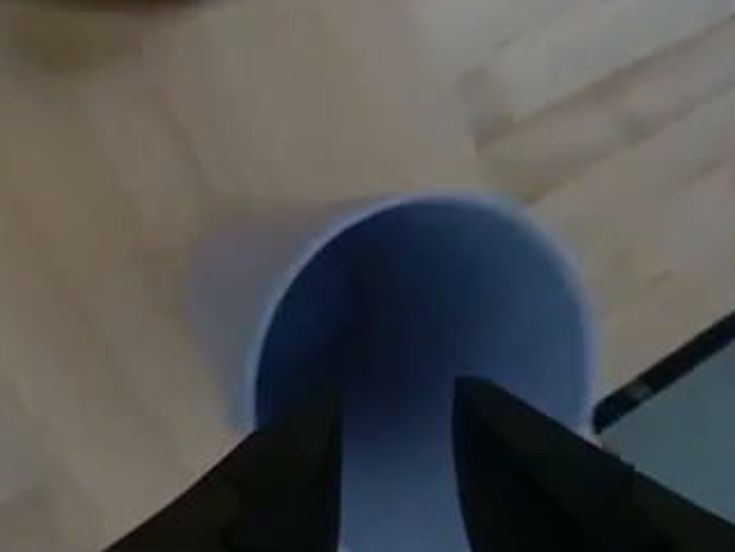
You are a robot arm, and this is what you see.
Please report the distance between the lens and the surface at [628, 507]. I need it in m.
0.067 meters
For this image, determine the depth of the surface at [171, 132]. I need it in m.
0.248 meters
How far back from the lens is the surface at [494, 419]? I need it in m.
0.089 meters
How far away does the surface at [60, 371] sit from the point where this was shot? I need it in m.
0.243 meters
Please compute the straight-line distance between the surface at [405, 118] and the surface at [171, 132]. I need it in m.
0.088 meters
